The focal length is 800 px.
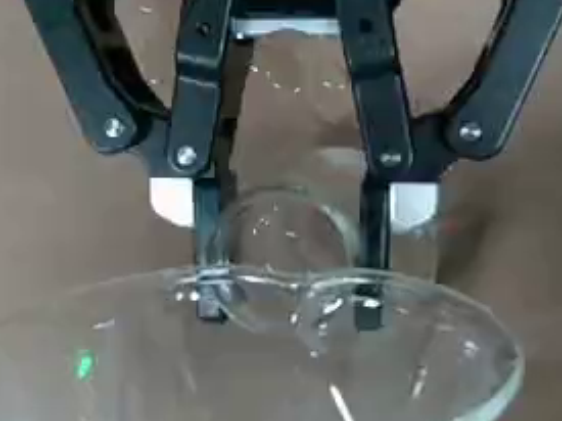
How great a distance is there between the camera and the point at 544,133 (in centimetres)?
35.2

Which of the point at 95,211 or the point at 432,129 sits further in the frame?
the point at 95,211

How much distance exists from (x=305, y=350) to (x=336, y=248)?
0.100 ft

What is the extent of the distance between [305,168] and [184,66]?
17.7 cm

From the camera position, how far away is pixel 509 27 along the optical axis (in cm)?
17.8

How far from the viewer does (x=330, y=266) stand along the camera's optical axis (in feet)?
0.724

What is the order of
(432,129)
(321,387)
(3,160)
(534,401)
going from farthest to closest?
(3,160), (534,401), (321,387), (432,129)

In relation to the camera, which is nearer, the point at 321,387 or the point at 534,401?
the point at 321,387

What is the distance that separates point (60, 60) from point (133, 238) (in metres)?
0.178

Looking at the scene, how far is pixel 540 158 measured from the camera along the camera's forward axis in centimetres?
35.2

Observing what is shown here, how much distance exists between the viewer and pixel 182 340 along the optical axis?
20.9 cm

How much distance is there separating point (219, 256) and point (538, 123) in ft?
0.661

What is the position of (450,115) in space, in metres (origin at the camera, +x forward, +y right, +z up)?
(0.185, 0.039, 0.021)

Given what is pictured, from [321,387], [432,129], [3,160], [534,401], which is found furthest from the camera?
[3,160]

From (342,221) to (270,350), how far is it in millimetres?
41

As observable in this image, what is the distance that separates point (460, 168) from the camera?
1.162ft

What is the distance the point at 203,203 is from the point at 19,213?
0.196 metres

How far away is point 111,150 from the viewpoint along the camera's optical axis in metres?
0.199

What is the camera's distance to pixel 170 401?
0.673 ft

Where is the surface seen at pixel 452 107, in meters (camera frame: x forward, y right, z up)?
(0.185, 0.039, 0.023)

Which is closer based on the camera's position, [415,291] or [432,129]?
[432,129]

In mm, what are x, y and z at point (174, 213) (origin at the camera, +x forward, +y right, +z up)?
(202, -27, -1)

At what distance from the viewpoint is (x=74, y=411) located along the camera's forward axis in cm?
19.4
